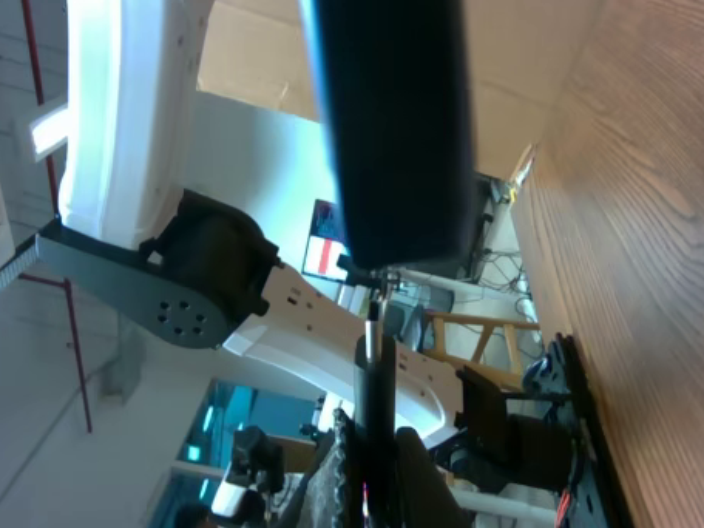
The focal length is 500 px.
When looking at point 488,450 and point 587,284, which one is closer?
point 488,450

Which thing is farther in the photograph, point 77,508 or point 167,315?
point 77,508

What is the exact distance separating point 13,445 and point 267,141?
2.917 metres

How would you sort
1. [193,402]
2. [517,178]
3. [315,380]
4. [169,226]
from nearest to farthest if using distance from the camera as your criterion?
[169,226] → [315,380] → [517,178] → [193,402]

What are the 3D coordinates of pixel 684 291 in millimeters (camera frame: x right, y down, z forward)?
(269, 22, 384)

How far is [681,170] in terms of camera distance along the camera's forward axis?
0.428 metres

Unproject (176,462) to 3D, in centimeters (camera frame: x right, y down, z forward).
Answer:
(-150.9, 172.2, 444.7)

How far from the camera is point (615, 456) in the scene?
41.8 centimetres

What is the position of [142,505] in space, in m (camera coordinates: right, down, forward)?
(-1.682, 1.955, 4.156)

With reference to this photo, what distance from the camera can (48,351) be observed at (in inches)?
160.06

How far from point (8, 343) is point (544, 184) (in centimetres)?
394.0

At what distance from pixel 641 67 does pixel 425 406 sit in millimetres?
459

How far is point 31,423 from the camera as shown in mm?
4029

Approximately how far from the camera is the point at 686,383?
35.6 centimetres

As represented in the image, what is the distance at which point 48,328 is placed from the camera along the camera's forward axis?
13.106ft

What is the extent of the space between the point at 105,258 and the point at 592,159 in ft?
1.814

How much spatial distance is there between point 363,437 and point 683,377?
37.7cm

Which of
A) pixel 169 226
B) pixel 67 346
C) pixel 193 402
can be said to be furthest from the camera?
pixel 193 402

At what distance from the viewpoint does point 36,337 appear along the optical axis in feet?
12.745

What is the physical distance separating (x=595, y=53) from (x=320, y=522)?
2.584ft

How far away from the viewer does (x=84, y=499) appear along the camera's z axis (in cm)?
402.7

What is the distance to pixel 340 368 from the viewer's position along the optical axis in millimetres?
377

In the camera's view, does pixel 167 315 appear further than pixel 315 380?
No
